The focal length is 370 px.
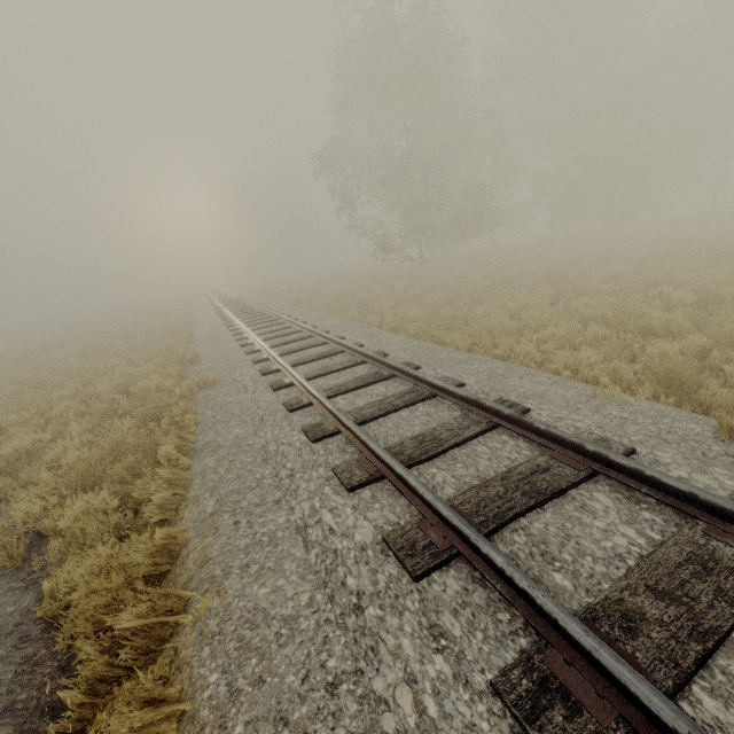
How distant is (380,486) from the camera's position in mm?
3684

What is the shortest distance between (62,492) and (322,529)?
4.42 metres

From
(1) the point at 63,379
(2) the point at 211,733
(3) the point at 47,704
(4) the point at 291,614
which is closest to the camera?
(2) the point at 211,733

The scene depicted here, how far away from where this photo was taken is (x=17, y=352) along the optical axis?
20.7 m

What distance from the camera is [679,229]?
21953mm

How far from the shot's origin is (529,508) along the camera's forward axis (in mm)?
3010

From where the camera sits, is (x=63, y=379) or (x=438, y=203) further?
(x=438, y=203)

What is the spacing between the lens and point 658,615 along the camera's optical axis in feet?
6.81

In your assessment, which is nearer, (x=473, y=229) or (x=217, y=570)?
(x=217, y=570)

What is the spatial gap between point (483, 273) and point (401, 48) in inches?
656

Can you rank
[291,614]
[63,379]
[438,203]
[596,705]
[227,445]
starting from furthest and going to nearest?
[438,203] > [63,379] > [227,445] > [291,614] > [596,705]

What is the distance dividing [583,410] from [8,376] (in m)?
19.6

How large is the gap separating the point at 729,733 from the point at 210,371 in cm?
1011

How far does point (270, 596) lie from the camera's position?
2.87 meters

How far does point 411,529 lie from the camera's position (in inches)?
118

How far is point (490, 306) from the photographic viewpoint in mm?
11742

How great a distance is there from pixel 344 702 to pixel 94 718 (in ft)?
7.04

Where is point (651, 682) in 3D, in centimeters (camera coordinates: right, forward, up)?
(139, 179, -154)

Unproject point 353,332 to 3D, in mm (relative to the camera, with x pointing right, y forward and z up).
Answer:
(-404, 11250, 1072)

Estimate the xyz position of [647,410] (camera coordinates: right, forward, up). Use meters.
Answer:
(3.39, 4.44, -0.52)

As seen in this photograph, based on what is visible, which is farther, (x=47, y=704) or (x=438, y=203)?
(x=438, y=203)

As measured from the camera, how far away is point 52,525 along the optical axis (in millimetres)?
4809
